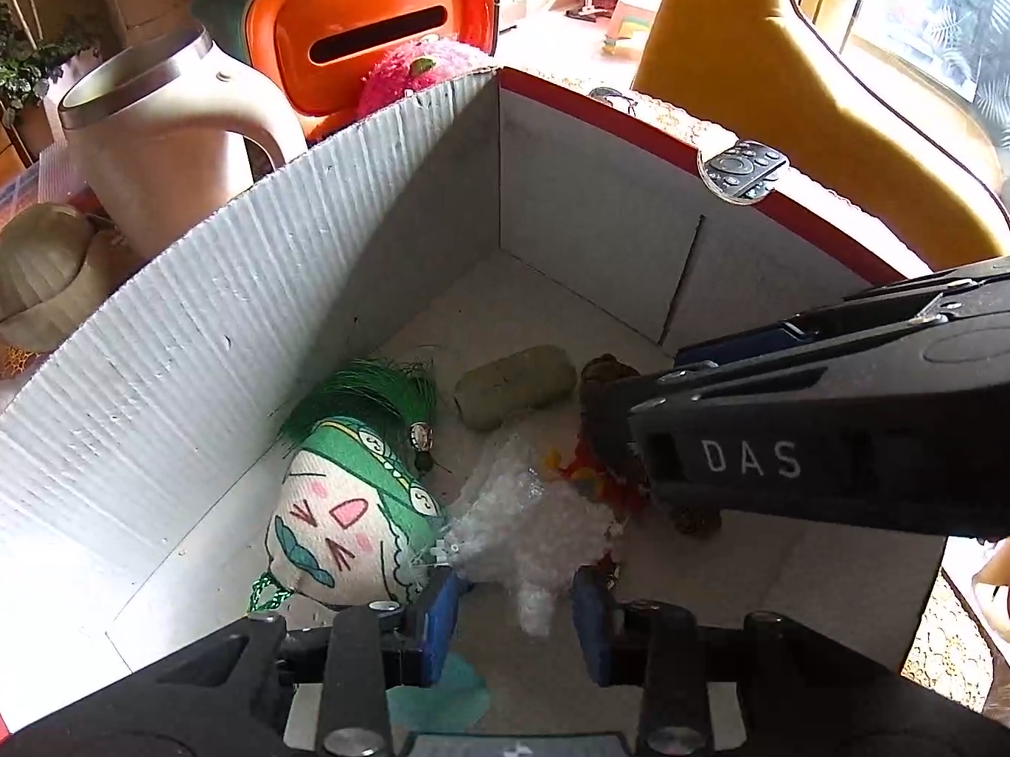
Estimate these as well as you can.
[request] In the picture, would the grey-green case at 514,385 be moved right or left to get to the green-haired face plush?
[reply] left
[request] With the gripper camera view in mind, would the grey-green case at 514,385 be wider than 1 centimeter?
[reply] yes
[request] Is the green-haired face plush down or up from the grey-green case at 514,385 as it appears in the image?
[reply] down
